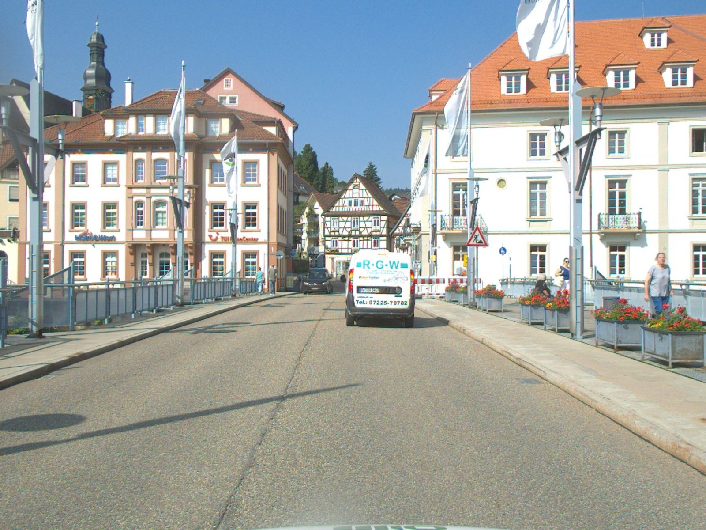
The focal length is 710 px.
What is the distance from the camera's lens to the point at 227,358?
11708mm

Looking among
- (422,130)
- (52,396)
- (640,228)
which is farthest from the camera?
(422,130)

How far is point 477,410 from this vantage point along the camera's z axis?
7669 mm

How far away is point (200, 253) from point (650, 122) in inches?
1248

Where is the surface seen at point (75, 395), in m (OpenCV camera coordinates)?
(-3.32, 1.48, 8.52)

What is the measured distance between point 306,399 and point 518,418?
2.44m

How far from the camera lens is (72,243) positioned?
2108 inches

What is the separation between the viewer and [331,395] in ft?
27.8

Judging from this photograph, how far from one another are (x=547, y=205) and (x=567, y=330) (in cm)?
2740

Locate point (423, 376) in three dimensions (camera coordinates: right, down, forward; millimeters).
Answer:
(979, 1484, 9938)

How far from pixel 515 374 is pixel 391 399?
2737mm

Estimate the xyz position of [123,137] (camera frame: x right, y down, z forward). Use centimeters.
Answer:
(-1681, -889, 5210)

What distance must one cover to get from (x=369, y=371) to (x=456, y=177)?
33.8 metres

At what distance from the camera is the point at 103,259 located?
53.4 meters

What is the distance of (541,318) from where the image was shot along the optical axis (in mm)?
17772

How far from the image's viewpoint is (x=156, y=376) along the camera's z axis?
32.7 ft

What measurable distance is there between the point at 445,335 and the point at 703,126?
31.6 m

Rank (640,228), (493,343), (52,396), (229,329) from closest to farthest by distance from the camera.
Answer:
(52,396) < (493,343) < (229,329) < (640,228)

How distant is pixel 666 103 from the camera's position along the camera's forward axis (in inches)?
1585

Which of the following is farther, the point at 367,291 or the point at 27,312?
the point at 367,291

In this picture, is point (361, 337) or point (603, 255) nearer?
point (361, 337)

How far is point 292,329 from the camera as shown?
57.1ft
